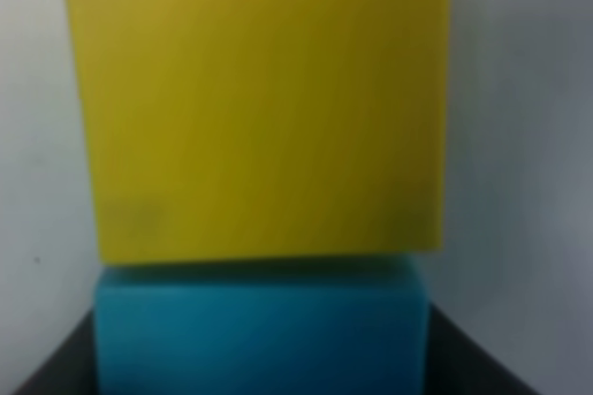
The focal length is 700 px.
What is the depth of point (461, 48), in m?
0.114
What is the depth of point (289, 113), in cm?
7.9
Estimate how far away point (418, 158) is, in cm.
8.4
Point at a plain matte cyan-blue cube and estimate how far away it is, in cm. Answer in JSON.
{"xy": [259, 350], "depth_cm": 9.1}
